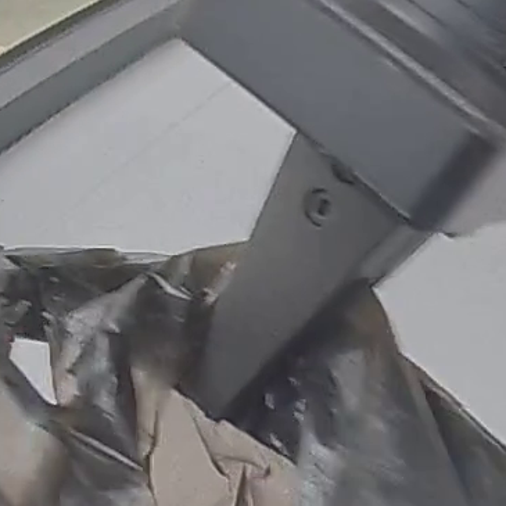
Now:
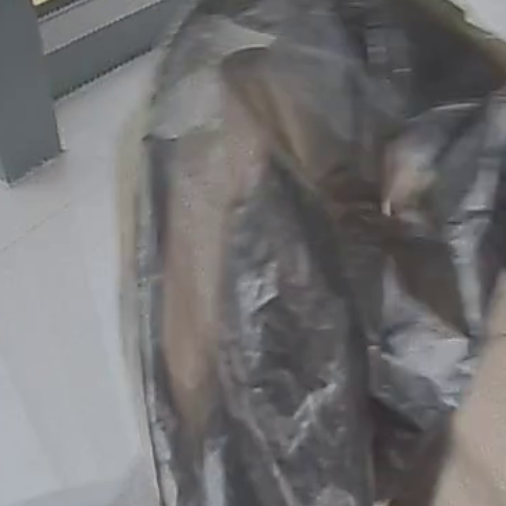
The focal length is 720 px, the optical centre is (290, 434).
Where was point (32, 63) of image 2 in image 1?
out of view
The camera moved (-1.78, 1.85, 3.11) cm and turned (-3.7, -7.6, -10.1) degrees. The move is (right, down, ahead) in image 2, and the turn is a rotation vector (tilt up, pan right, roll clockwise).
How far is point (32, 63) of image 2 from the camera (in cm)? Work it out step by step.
Match in image 1: out of view, so can't triangulate
Depth: about 53.2 cm
